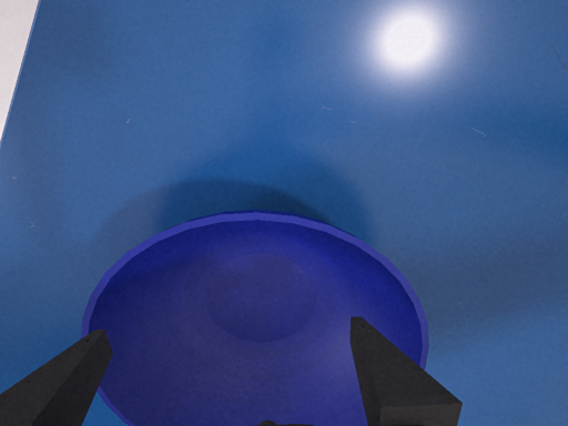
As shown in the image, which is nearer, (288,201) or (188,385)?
(288,201)

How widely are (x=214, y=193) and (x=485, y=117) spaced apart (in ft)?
0.449

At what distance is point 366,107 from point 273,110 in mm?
43

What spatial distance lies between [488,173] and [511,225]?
0.120 ft

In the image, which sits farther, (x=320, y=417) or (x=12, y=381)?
(x=12, y=381)

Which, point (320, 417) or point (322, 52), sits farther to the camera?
point (320, 417)

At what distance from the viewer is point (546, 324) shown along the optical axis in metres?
0.223

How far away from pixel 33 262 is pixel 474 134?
0.797 feet

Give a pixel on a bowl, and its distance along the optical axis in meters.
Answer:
(246, 322), 0.213 meters

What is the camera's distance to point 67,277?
0.201 metres

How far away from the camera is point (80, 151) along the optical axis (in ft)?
0.556

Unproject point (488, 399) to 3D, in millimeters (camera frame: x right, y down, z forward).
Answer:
(148, 135, 254)

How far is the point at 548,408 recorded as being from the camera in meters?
0.259

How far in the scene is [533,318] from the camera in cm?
22.1

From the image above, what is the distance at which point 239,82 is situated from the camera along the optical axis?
0.157m

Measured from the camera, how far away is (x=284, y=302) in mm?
206

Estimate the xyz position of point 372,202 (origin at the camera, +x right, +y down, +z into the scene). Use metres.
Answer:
(0.046, -0.006, 0.184)

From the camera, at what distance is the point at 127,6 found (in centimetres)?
14.4
